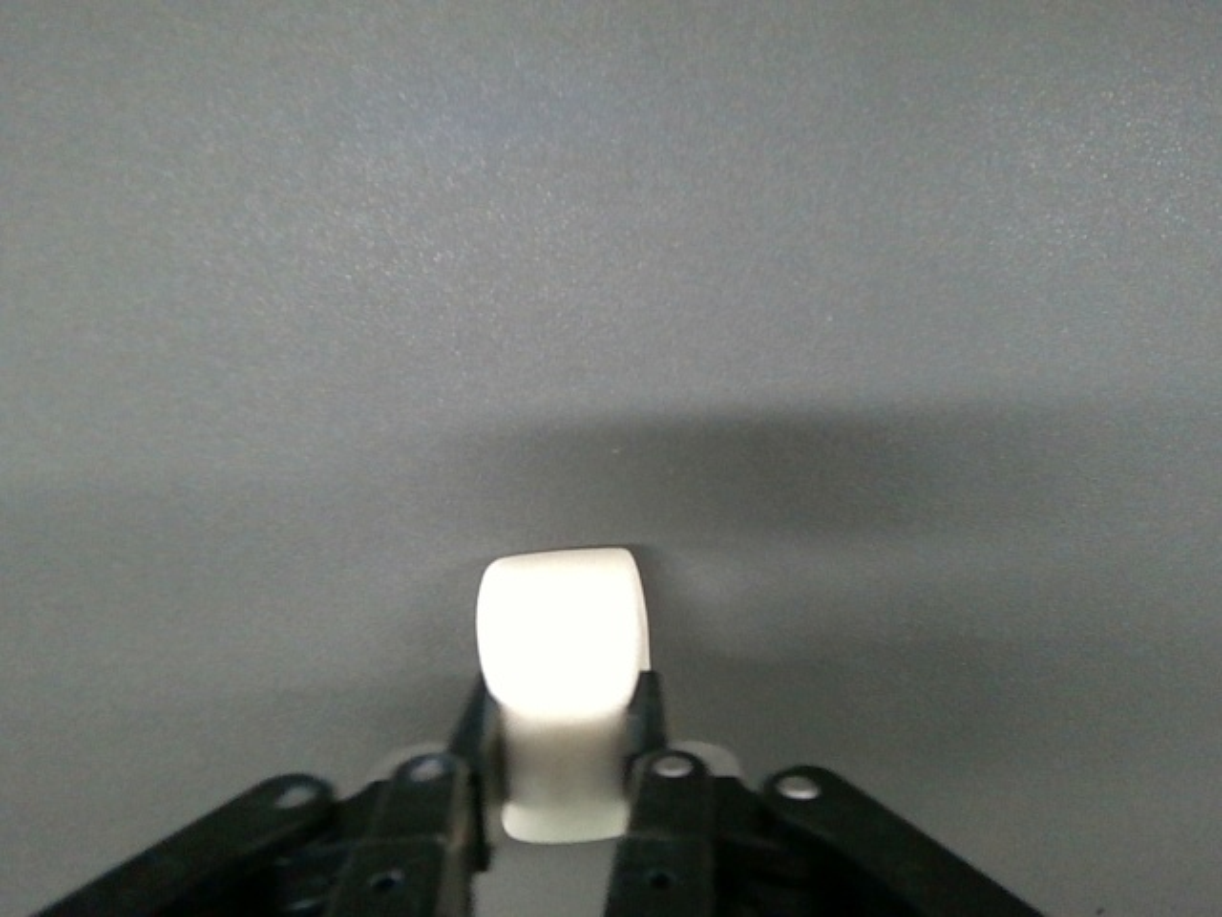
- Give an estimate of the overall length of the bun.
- 5.8 centimetres
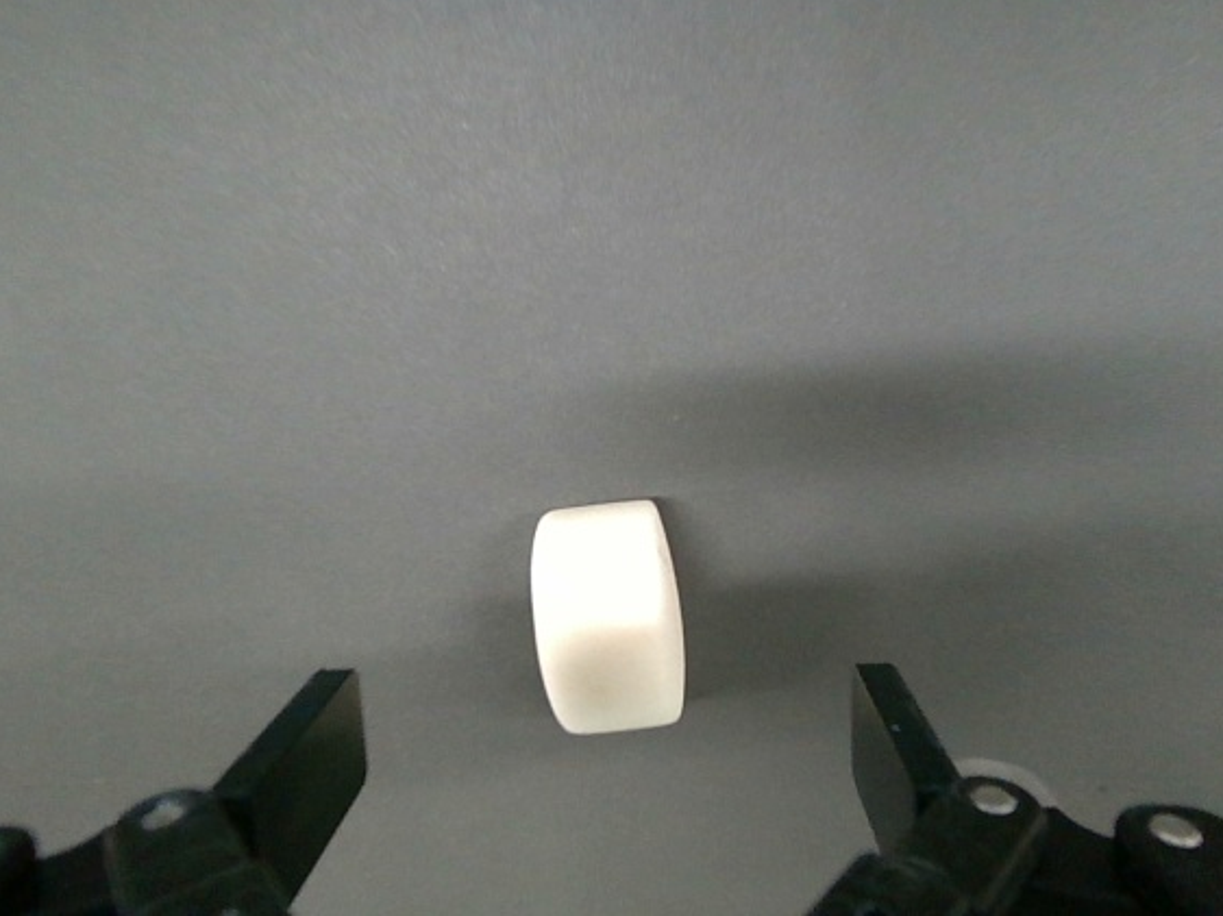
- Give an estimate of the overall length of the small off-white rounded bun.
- 5.9 centimetres
